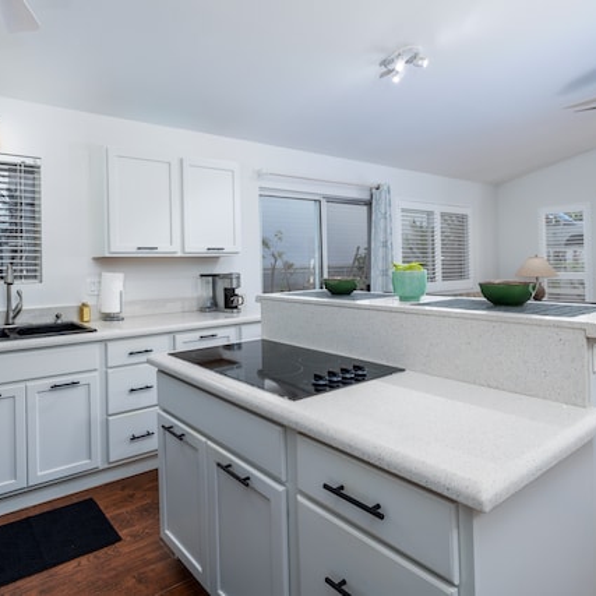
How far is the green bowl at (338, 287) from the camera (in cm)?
201.6
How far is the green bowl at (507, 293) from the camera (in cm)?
139.9
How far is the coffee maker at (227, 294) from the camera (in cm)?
358.6
